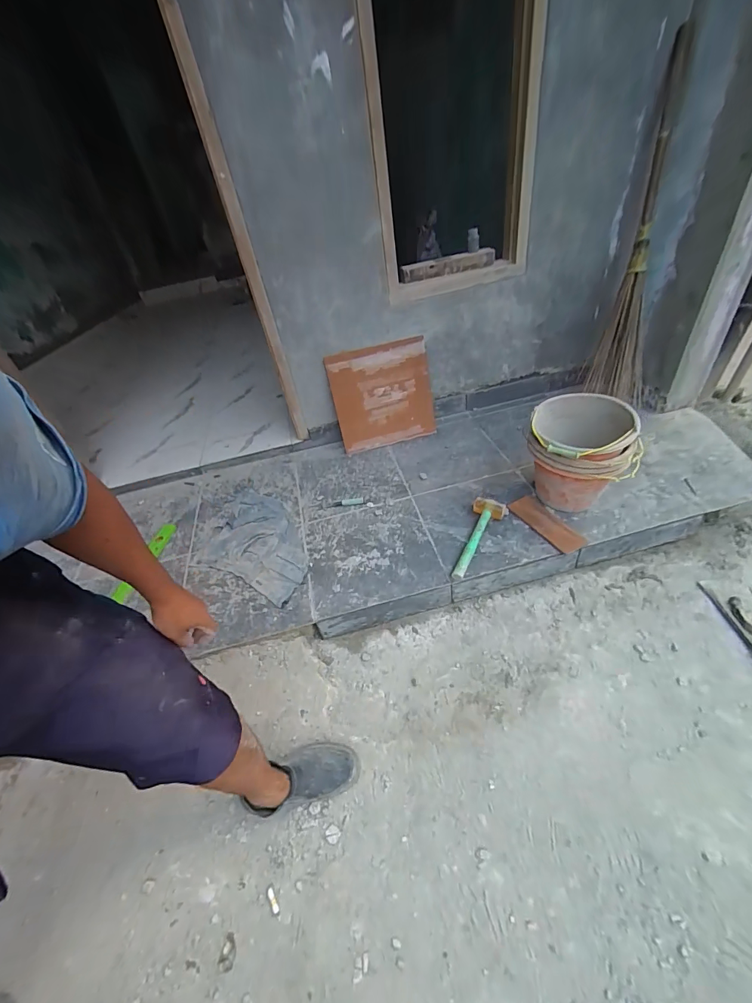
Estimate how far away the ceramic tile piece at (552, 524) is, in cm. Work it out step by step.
Opposite edges: (516, 500), (578, 550)
Actual size ≈ 25.4 cm
Size in the image = √((578 - 516)² + (550 - 500)²) = 80 px
Focal length ≈ 390 px
Depth = focal length · actual size / size in the image = 390 · 25.4 / 80 = 123.8 cm
